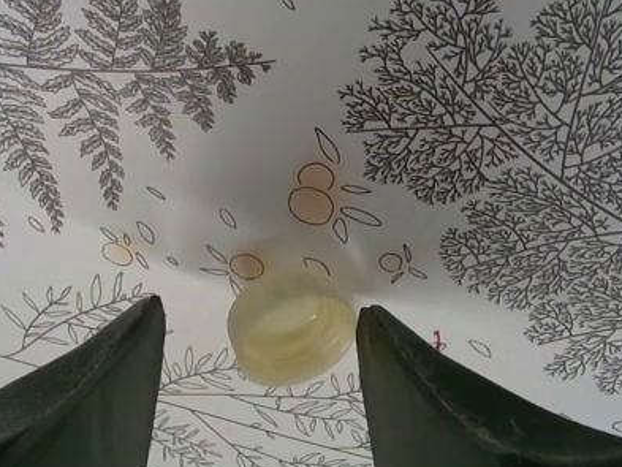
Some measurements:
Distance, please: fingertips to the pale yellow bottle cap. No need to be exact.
1 cm.

